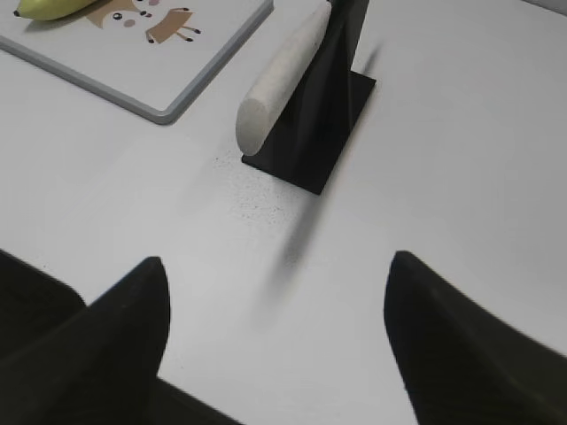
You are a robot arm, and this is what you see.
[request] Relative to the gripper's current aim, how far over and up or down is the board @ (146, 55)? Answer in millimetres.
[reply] 130 mm to the left; 19 mm up.
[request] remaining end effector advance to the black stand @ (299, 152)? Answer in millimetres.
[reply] 254 mm.
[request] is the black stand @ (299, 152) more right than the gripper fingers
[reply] Yes.
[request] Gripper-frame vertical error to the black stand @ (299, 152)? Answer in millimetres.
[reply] 47 mm down.
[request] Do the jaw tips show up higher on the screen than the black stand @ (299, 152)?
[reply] No.
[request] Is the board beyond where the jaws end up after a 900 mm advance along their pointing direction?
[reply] No.
